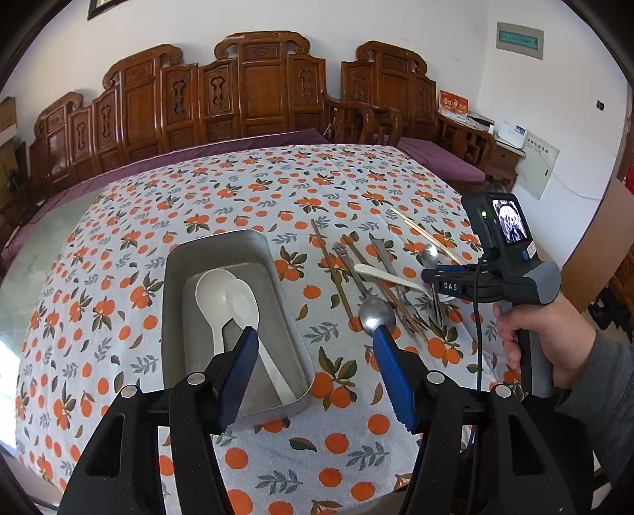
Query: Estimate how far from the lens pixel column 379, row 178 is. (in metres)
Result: 0.549 metres.
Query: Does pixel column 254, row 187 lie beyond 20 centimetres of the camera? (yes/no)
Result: Yes.
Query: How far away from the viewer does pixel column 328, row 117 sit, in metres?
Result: 1.195 metres.
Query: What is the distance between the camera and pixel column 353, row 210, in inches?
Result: 17.0 inches.
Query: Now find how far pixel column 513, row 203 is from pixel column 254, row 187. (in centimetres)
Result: 45.5 centimetres.
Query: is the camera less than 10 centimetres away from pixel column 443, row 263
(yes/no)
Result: No.
